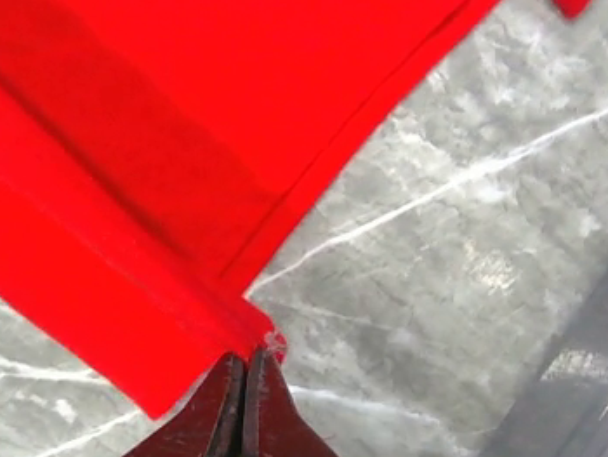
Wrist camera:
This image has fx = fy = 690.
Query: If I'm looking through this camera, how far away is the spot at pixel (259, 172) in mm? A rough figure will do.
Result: 233 millimeters
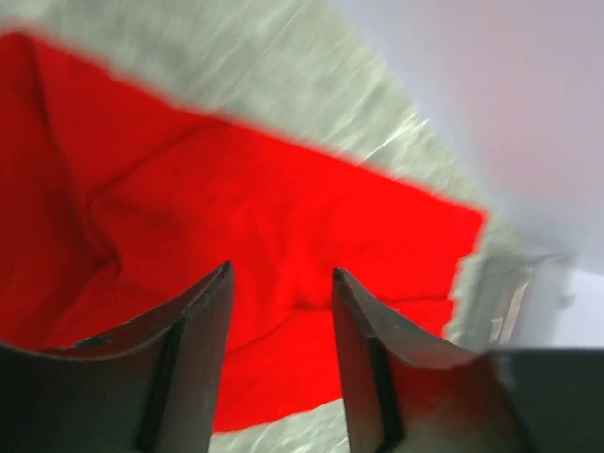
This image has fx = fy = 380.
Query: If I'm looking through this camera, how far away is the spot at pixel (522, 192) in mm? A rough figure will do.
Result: 552 millimeters
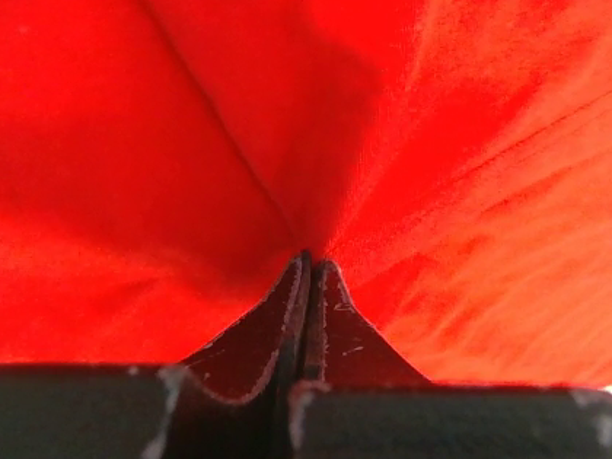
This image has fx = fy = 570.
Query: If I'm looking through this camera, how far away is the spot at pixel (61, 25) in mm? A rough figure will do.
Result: 102 millimeters
